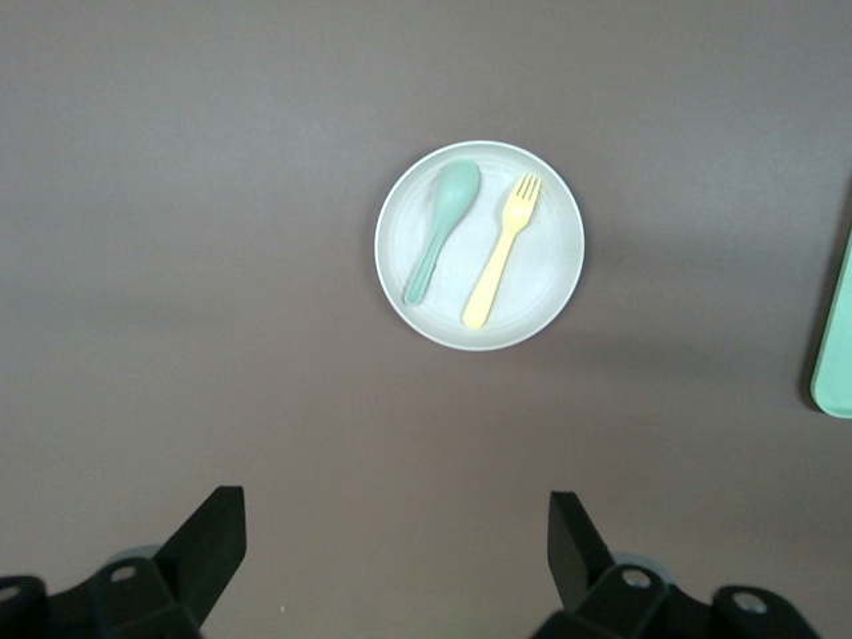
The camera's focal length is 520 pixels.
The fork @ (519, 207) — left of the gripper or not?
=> No
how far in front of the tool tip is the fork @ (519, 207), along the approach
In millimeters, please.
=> 339 mm from the fingertips.
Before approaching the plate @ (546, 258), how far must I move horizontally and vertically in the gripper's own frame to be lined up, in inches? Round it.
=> Go 5 in to the right and 4 in up.
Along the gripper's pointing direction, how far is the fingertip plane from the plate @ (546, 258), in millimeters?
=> Looks like 358 mm.
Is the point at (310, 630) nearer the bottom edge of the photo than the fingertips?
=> Yes.
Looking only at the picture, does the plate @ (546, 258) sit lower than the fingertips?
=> No.
